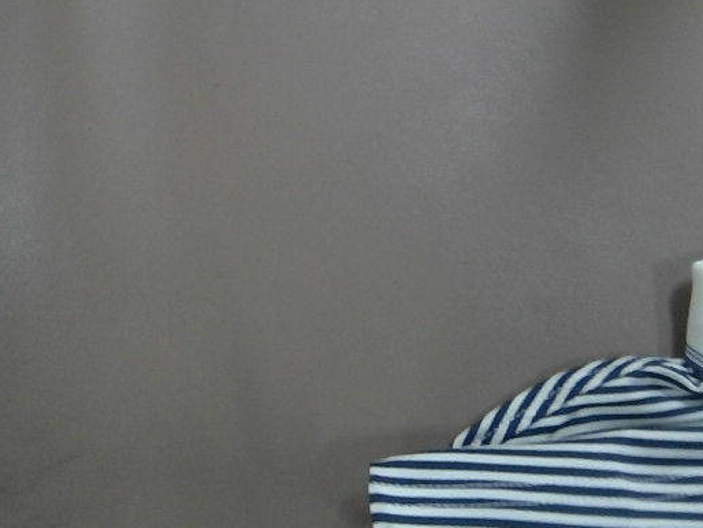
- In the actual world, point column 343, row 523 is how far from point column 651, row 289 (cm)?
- 15.6 centimetres
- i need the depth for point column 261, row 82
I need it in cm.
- 31.0 centimetres
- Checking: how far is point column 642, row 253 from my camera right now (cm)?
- 27.4 centimetres
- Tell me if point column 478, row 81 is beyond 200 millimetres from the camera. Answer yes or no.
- yes
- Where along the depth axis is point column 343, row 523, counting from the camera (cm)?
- 22.9 centimetres
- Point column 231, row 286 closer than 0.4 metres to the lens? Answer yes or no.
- yes
